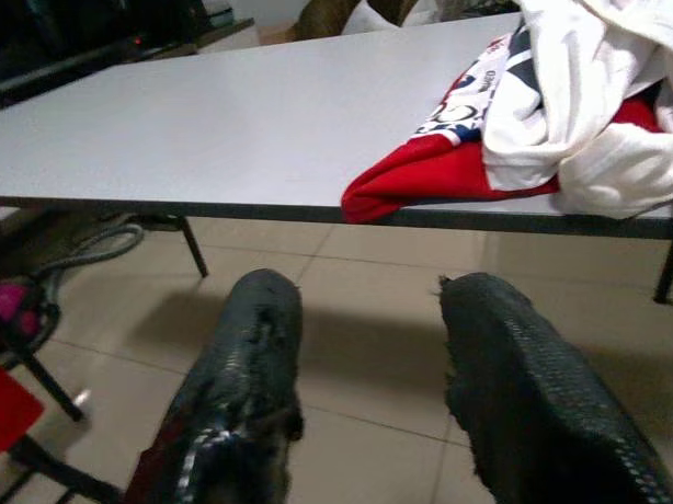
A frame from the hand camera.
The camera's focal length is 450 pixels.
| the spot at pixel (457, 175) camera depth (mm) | 315 |
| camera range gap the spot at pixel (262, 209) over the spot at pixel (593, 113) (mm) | 102 |
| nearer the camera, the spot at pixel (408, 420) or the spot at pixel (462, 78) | spot at pixel (462, 78) |
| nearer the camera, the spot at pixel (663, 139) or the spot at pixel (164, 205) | spot at pixel (663, 139) |
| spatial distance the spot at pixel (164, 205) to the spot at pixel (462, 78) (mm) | 316 |
